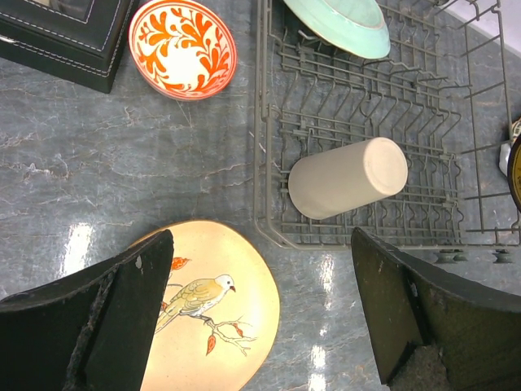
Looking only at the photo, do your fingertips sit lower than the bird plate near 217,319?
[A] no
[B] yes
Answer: [A]
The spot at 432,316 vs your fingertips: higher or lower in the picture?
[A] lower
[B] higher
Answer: [A]
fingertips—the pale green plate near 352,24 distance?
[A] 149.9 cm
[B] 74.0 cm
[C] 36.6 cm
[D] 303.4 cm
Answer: [C]
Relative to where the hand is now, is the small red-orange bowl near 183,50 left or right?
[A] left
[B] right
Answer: [A]
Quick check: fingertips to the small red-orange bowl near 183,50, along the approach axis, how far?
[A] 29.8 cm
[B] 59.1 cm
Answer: [A]
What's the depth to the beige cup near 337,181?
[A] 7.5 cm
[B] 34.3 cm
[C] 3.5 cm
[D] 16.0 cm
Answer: [B]
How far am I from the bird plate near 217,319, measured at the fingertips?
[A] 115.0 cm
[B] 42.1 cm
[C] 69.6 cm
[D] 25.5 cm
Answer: [D]
